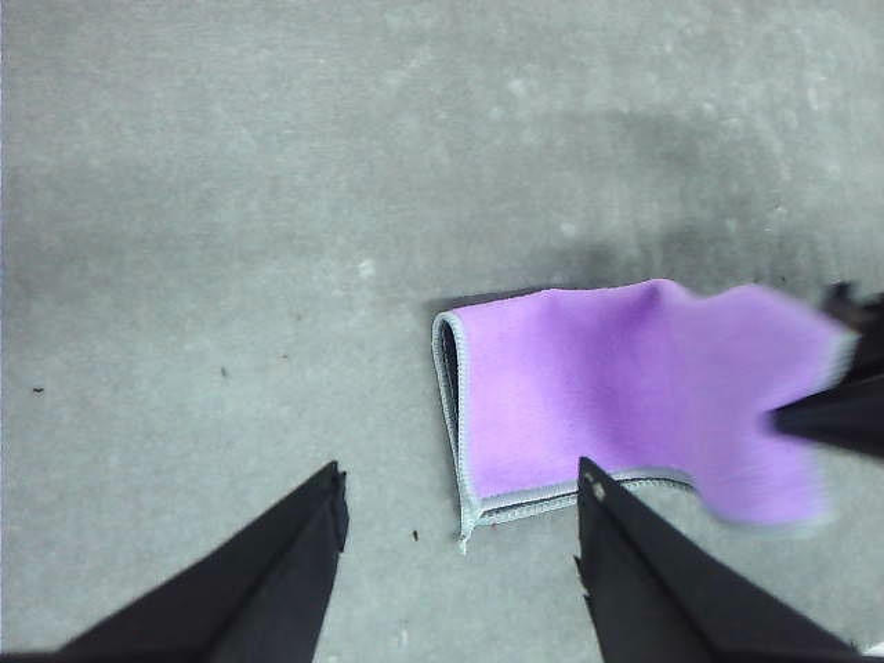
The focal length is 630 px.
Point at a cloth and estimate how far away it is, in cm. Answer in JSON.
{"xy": [649, 379], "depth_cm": 35.5}
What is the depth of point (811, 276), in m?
0.451
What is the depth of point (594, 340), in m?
0.353
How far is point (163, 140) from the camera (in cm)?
29.8
